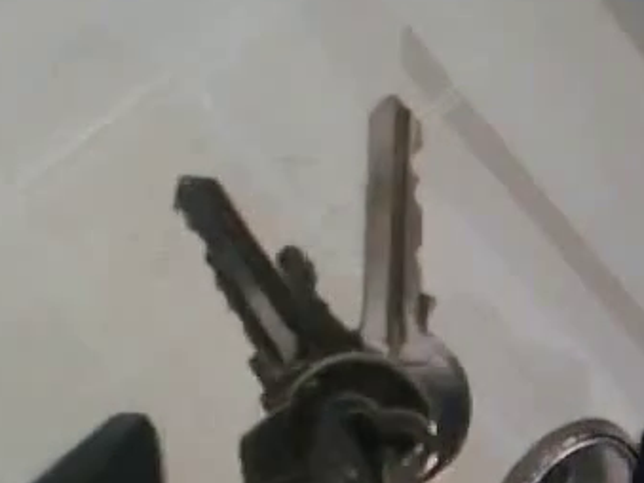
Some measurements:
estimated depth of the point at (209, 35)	0.282 m
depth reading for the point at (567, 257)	0.298 m
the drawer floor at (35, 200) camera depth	0.268 m
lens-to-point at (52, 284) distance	0.267 m
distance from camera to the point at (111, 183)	0.273 m
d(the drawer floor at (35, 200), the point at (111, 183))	0.020 m
